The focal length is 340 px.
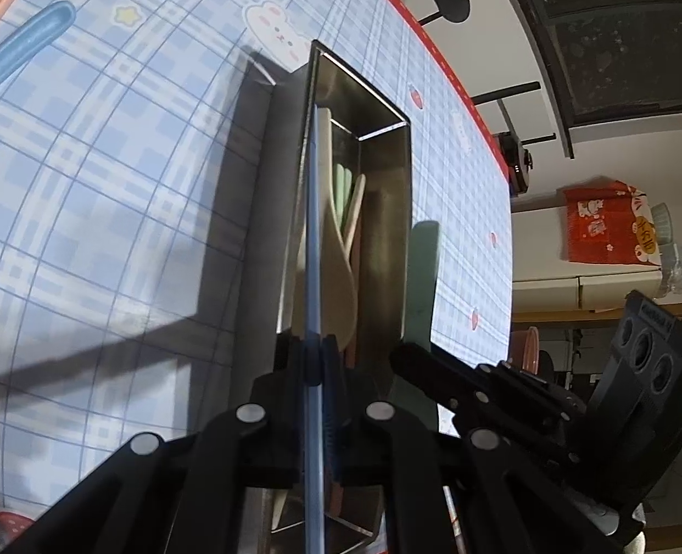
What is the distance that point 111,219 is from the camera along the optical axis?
11.1cm

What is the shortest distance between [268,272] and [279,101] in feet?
0.320

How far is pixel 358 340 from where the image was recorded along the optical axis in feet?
0.682

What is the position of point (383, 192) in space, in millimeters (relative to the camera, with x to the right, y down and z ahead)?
(28, -56, 219)

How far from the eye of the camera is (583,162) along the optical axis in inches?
55.89

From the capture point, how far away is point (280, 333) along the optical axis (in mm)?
125

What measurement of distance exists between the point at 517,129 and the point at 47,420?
1.779m

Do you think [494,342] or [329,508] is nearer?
[329,508]

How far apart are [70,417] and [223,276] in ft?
0.313

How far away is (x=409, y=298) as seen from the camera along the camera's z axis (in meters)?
0.166

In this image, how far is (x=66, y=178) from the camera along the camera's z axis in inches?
3.74

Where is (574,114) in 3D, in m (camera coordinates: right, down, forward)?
(1.233, -0.813, 1.291)

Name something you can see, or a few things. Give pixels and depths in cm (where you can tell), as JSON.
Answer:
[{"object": "steel tray", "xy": [394, 175], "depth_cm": 21.5}, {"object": "blue chopstick", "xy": [314, 240]}]

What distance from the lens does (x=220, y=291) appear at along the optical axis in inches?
5.89

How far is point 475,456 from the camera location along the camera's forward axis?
6.5cm

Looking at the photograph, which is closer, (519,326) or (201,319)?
(201,319)

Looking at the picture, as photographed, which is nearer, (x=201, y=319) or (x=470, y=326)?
(x=201, y=319)

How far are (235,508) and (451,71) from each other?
1.918ft
